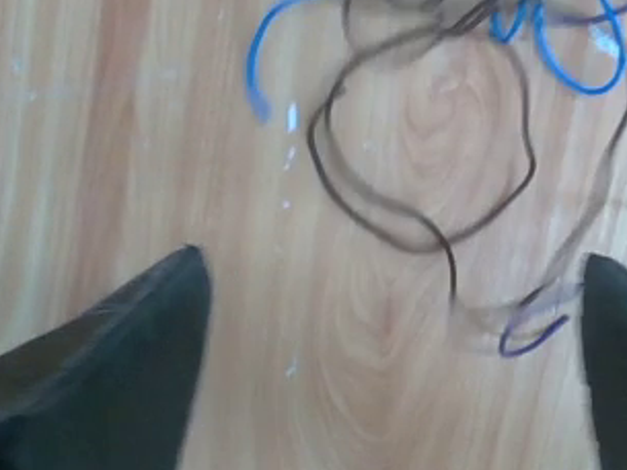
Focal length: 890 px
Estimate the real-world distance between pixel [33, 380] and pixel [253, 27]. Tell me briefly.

~19.1 centimetres

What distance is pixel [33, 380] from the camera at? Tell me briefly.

9.4 centimetres from the camera.

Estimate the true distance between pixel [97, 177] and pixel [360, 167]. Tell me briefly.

About 8.0 centimetres.

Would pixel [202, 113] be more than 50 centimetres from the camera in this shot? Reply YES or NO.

NO

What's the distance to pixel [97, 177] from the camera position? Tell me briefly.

Roughly 27.7 centimetres from the viewpoint.

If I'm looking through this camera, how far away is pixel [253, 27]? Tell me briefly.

Approximately 26.8 centimetres.

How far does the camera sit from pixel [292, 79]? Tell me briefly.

Maybe 27.2 centimetres.

